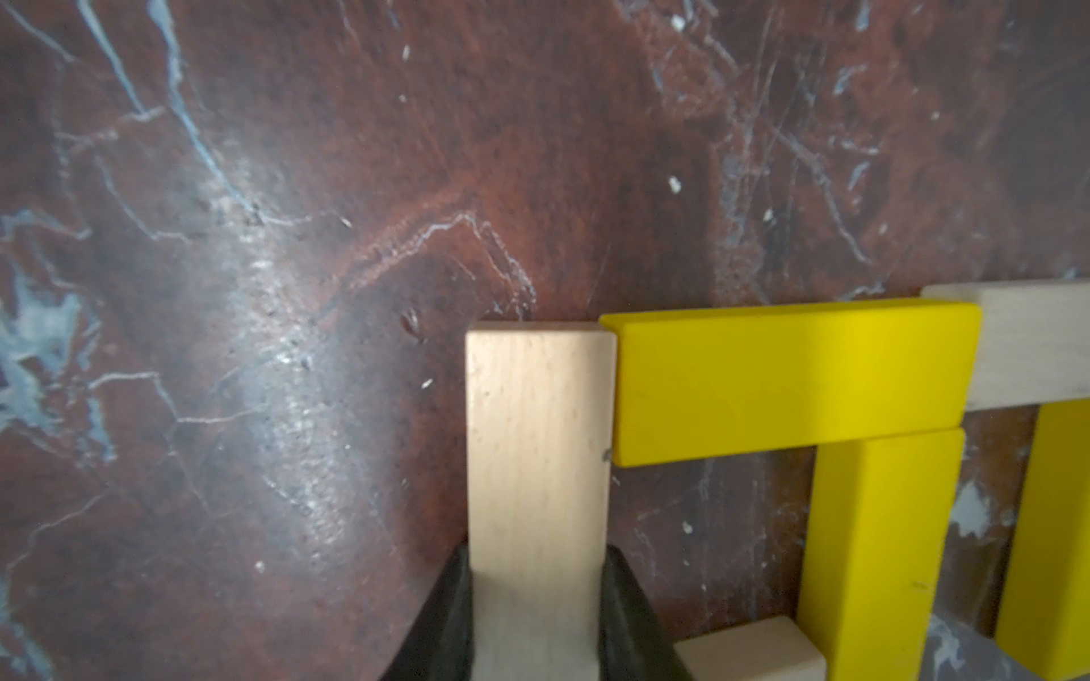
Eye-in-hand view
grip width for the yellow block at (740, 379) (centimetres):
3.1
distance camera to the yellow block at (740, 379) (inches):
3.3
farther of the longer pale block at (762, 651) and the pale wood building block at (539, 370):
longer pale block
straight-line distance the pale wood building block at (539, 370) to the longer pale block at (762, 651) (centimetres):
10.5
